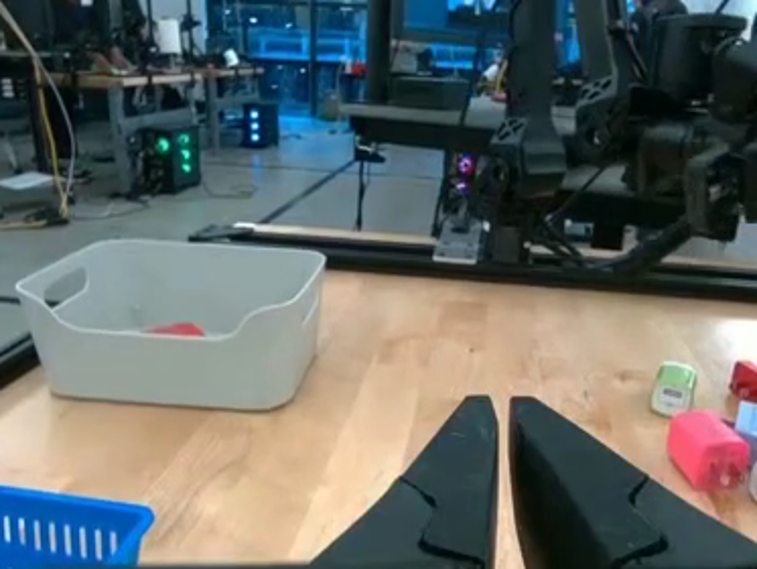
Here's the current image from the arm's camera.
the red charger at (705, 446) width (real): 5.1 centimeters.
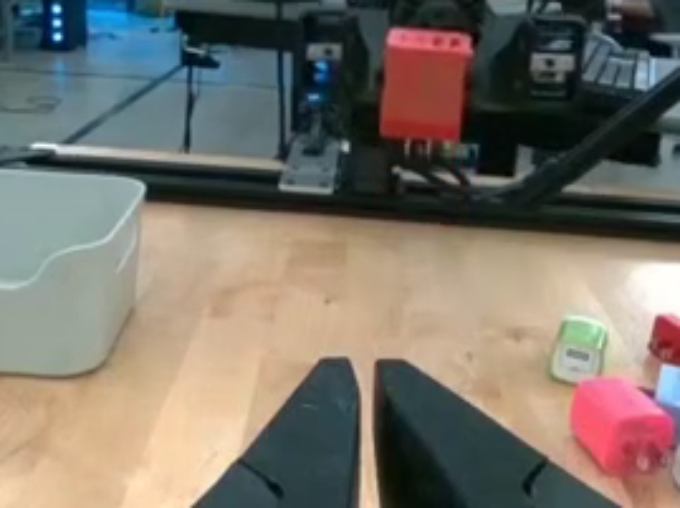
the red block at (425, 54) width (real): 4.8 centimeters.
